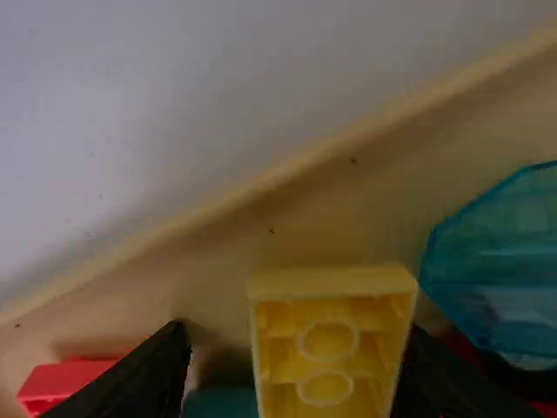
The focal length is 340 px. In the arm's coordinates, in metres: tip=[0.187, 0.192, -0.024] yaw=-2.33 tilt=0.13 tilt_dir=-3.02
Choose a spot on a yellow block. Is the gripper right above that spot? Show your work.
Yellow block: pixel (326, 348)
Spot straight below the gripper: (287, 335)
Offset right in the picture ≈ 0.006 m
Offset up in the picture ≈ 0.015 m (measured in the arm's xy plane; from this camera angle, the point appears below the landing spot)
Picture right, in the arm's axes = (cos(yaw), sin(yaw)) = (cos(-2.33), sin(-2.33)) = (-0.688, -0.725)
Picture up, in the arm's axes = (-sin(yaw), cos(yaw)) = (0.725, -0.688)
Move = offset right * picture right + offset up * picture up = 0.006 * (-0.688, -0.725) + 0.015 * (0.725, -0.688) = (0.007, -0.015) m
Target = tip + move = (0.187, 0.192) + (0.007, -0.015) = (0.194, 0.177) m
Distance to move = sqrt(0.007^2 + (-0.015)^2) = 0.017 m
Lined up (within 0.02 m)? 0.017 < 0.02, so yes
